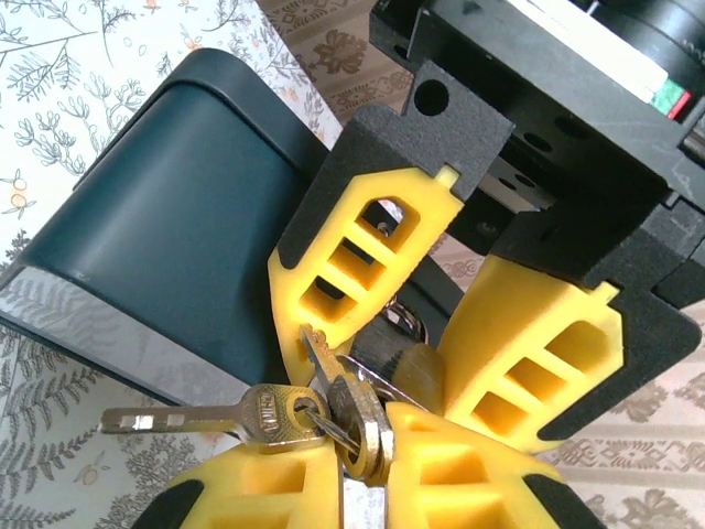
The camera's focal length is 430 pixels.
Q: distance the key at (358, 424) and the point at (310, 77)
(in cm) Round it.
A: The distance of the key at (358, 424) from the point at (310, 77) is about 62 centimeters.
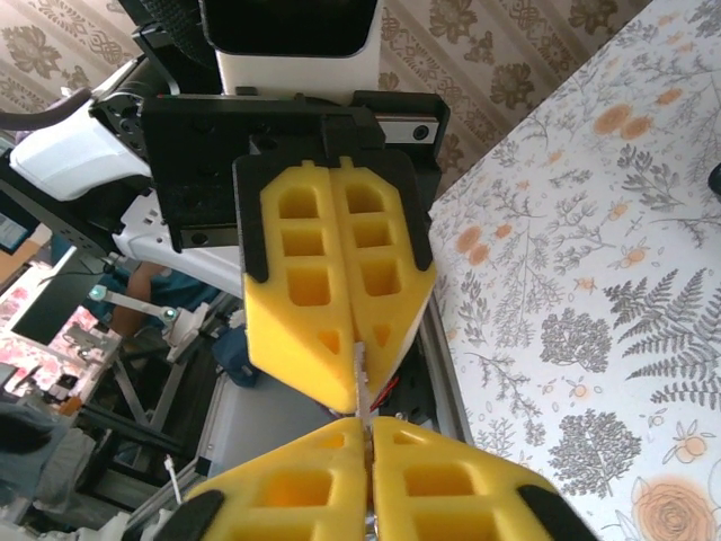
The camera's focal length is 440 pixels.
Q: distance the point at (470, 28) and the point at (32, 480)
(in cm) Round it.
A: The distance of the point at (470, 28) from the point at (32, 480) is about 256 centimeters.
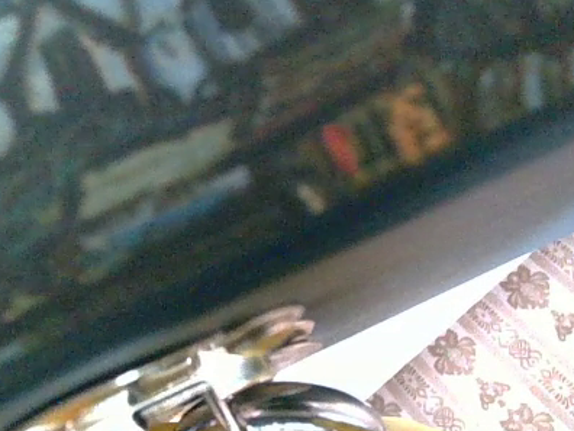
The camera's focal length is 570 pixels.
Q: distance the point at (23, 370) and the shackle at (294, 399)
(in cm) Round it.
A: The distance of the point at (23, 370) from the shackle at (294, 399) is about 3 centimeters.
